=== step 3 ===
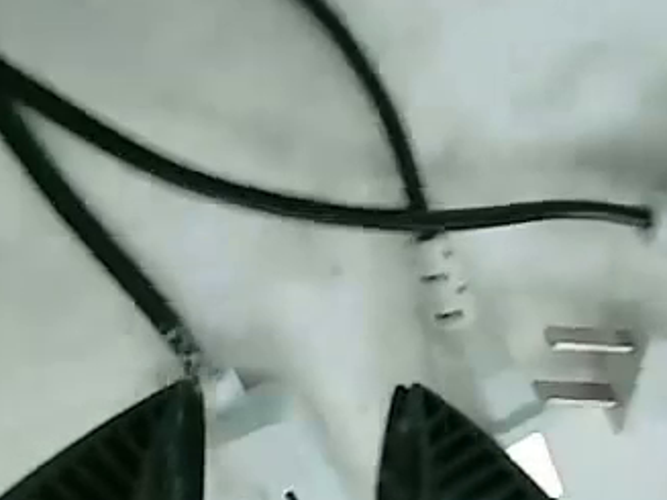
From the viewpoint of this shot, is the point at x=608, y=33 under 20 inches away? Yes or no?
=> Yes
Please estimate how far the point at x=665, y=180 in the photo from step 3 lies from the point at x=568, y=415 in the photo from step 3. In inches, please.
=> 2
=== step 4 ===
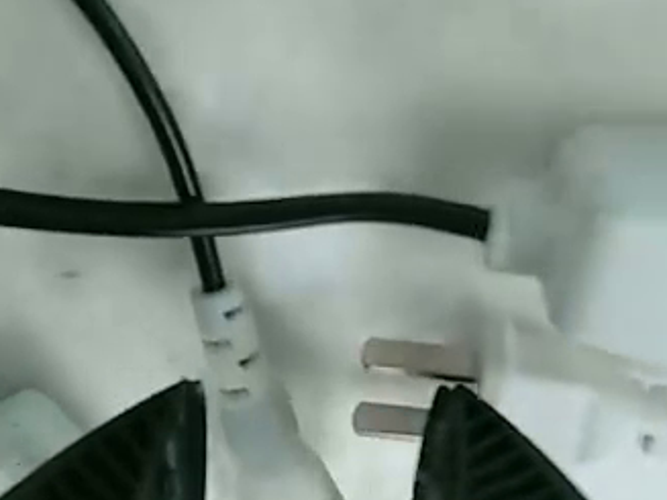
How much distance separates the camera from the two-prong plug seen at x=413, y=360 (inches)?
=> 6
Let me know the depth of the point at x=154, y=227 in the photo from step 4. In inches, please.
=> 5
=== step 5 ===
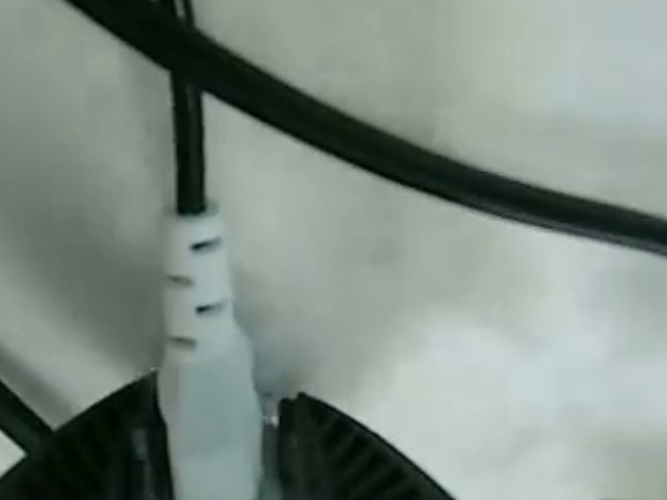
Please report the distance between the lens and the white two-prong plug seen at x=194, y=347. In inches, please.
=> 4
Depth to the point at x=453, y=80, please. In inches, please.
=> 4
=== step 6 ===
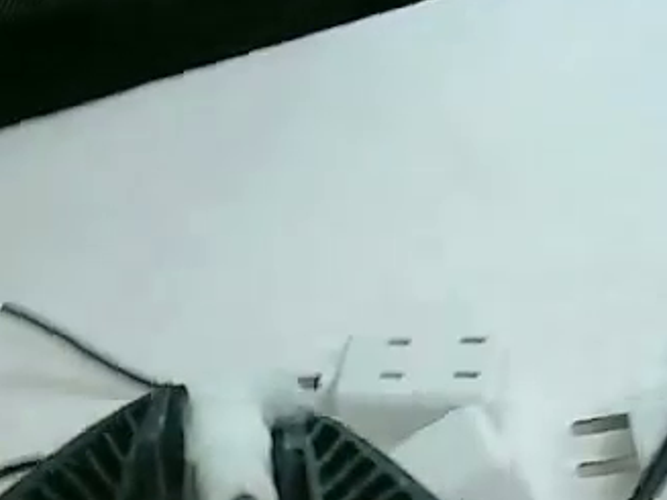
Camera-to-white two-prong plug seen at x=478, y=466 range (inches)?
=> 9
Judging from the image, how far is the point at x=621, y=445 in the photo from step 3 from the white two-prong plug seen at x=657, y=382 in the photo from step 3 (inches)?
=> 1
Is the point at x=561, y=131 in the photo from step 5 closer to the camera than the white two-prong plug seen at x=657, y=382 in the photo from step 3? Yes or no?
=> Yes
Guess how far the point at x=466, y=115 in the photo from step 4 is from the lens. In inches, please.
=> 5
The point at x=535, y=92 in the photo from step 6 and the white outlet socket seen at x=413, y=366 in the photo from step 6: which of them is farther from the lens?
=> point at x=535, y=92 in the photo from step 6
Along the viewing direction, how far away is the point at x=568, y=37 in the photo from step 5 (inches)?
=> 4
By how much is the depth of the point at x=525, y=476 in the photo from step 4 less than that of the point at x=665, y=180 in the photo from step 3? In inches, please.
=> 3
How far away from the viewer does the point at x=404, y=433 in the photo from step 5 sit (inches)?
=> 5
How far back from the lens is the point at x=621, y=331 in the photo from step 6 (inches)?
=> 11
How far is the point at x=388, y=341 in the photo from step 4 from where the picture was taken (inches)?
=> 5
